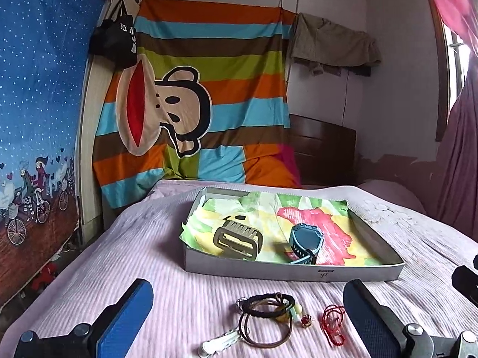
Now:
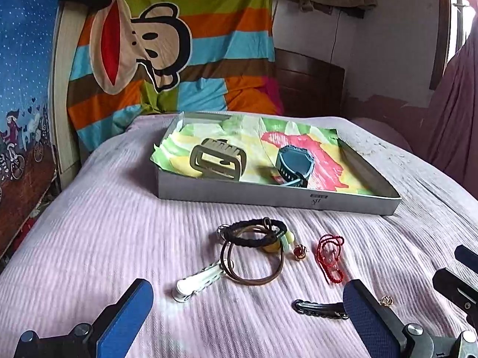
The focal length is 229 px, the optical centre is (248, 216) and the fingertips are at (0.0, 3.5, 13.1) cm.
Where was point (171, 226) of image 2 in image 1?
[197, 297]
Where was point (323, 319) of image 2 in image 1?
out of view
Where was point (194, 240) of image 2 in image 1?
[216, 310]
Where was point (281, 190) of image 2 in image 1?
[292, 268]
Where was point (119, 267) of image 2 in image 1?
[154, 329]
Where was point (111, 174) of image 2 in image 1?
[143, 246]
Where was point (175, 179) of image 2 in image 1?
[200, 257]
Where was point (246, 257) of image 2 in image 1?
[260, 325]
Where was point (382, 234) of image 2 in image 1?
[384, 300]
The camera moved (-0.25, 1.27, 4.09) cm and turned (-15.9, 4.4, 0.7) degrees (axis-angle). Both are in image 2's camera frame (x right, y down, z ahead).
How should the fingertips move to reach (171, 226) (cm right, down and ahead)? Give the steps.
Same point in image 1: (197, 297)
Lens distortion: small
Without the rotation = (197, 297) rotated by (15.9, -4.4, -0.7) degrees = (182, 232)
Parallax in x = 182 - 171 = 11 px
Pixels from centre = 182 - 248 = -66 px
Depth = (focal length · move right - pixels from centre · move ahead) / parallax = (229 · (-0.25) - (-66) · 4.09) / 11 = (-57.25 - (-269.94)) / 11 = 212.69 / 11 = 19.3 cm
Right of the camera ≈ -6.9 cm
Down from the camera ≈ 0.9 cm
Offset = (right, down, depth) - fingertips = (-6.9, 0.9, 19.3) - (0.0, 3.5, 13.1) = (-6.9, -2.6, 6.2) cm
Between the fingers? no
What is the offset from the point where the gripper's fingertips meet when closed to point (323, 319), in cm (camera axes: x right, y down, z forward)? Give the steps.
Same point in image 1: out of view, so can't triangulate
Depth ≈ 15.4 cm
Right of the camera ≈ 5.7 cm
Down from the camera ≈ 7.8 cm
Offset = (right, down, depth) - fingertips = (5.7, 7.8, 15.4) - (0.0, 3.5, 13.1) = (5.7, 4.3, 2.3) cm
Between the fingers? no
